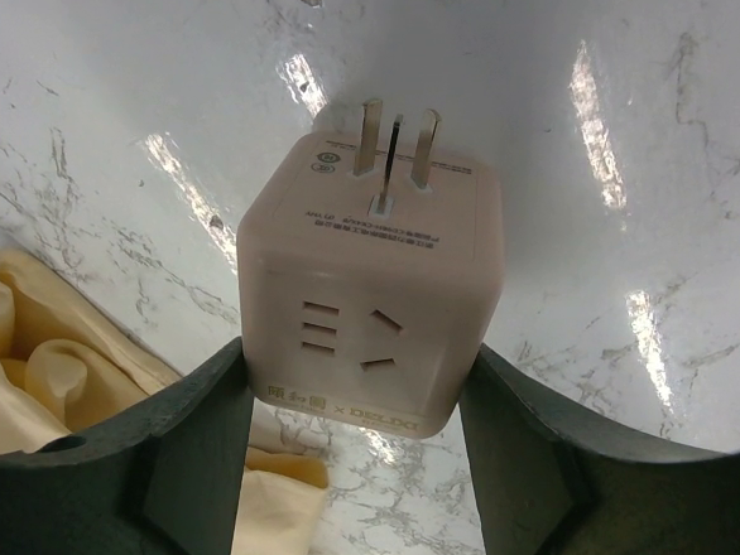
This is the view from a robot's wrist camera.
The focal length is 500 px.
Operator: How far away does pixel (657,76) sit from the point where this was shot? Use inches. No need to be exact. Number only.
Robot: 5
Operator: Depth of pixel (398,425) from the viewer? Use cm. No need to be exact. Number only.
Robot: 13
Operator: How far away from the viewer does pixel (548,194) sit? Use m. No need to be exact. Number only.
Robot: 0.14
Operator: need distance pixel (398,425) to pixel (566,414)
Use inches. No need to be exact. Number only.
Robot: 2
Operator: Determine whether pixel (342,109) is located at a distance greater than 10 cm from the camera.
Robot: Yes.
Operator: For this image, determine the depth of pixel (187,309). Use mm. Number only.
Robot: 199
